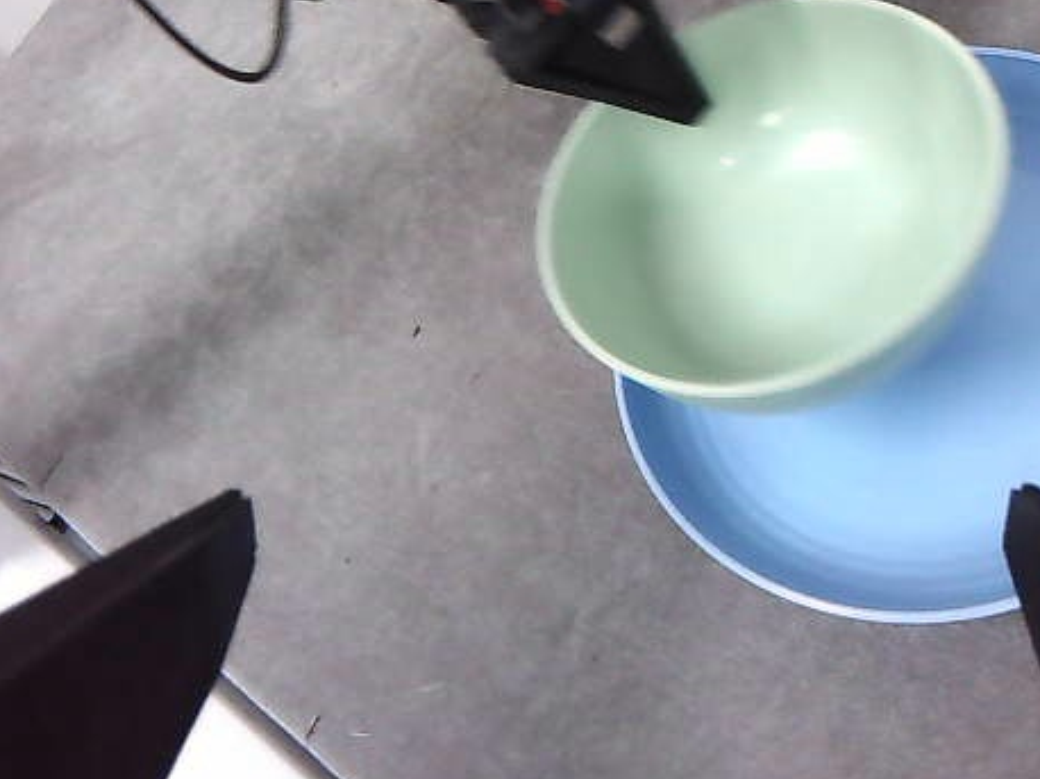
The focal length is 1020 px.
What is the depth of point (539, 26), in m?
0.287
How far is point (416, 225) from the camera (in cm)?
46.7
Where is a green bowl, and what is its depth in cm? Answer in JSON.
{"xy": [755, 257], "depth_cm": 33.6}
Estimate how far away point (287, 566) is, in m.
0.408
